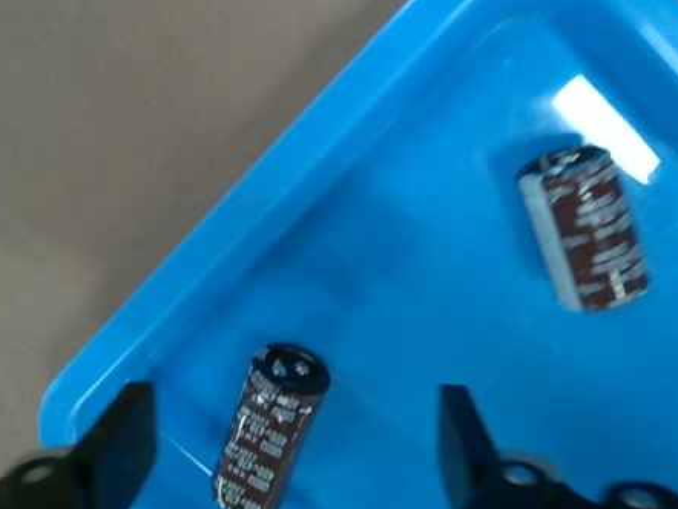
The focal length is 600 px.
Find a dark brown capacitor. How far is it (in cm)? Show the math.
Location: (286, 385)
Endpoints: (233, 418), (300, 445)
Apparent size = √((300 − 233)² + (445 − 418)²) = 72 px
Physical size ≈ 2.6 cm
Depth = focal length × physical size / apparent size = 600 × 2.6 / 72 = 21.7 cm
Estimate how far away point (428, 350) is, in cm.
22.1
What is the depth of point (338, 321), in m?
0.221
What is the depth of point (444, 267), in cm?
21.1
